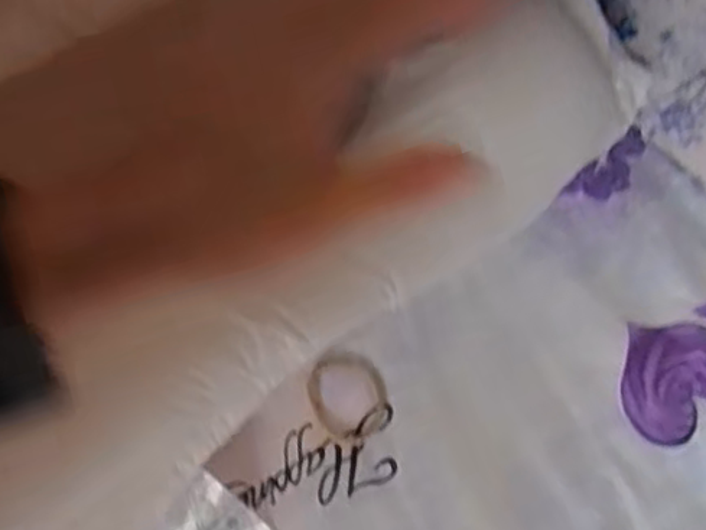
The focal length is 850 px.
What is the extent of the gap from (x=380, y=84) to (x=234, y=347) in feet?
0.620

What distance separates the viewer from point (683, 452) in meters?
0.542

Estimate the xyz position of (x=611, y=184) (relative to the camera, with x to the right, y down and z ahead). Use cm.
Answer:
(19.8, -6.2, 64.5)

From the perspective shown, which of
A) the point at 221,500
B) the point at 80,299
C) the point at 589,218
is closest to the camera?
the point at 80,299

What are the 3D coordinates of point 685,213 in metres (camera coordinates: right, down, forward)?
(0.252, -0.040, 0.636)

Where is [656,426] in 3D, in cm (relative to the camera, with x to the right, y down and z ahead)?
(20.1, 10.7, 55.2)

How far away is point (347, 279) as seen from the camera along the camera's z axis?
1.578 feet

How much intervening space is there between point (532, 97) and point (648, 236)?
0.156m

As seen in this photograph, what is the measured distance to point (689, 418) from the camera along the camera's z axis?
1.814 feet

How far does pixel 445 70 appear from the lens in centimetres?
53.5

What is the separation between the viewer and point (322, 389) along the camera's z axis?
1.874ft

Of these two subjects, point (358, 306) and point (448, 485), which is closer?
point (358, 306)

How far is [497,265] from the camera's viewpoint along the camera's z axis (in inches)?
23.66

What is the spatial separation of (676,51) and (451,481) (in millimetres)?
370

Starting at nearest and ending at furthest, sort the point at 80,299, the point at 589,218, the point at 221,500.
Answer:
the point at 80,299 → the point at 221,500 → the point at 589,218

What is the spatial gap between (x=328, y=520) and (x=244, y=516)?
5.3 centimetres

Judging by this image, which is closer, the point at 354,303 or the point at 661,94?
the point at 354,303

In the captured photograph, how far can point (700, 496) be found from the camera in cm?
52.8

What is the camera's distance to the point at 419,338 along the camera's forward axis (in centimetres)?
58.7

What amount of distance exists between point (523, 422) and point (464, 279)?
10.8cm

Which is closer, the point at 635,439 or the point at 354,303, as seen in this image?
the point at 354,303

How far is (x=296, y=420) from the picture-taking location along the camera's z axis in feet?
1.841

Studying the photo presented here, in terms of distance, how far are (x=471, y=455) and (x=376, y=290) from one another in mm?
143
